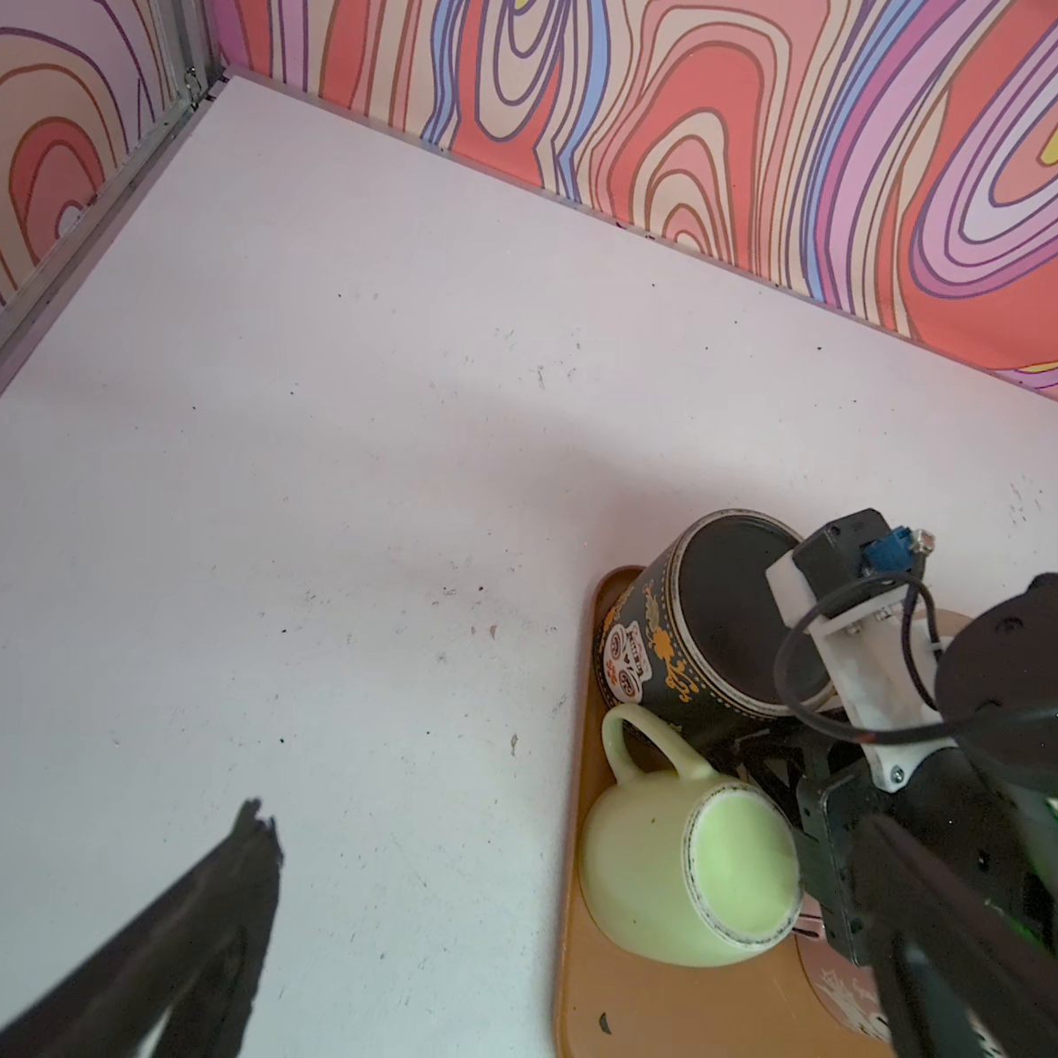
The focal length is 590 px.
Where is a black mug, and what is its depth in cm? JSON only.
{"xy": [666, 632], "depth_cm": 29.4}
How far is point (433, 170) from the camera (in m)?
0.54
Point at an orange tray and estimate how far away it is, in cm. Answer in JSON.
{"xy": [683, 1008], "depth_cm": 30.8}
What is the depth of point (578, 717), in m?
0.36
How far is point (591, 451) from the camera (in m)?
0.45
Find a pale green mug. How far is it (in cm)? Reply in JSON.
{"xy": [674, 869], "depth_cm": 24.3}
